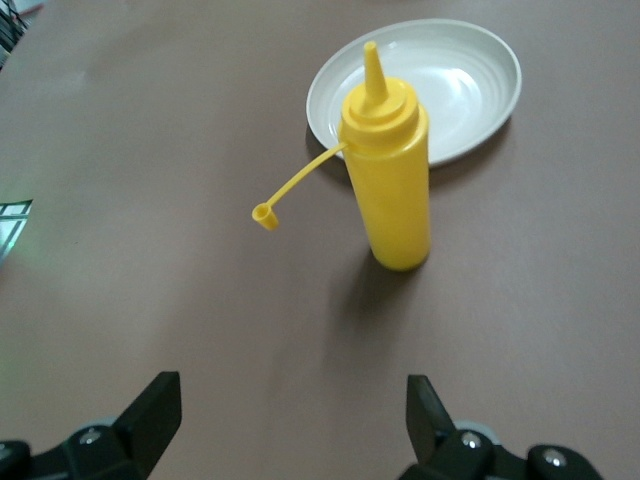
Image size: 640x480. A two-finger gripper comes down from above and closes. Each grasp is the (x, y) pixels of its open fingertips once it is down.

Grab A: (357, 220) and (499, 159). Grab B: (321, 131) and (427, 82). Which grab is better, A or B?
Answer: B

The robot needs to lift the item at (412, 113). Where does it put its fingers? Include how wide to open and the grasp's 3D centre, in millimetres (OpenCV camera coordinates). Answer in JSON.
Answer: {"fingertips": [[315, 140], [439, 80]], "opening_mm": 67, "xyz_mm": [27, -63, 187]}

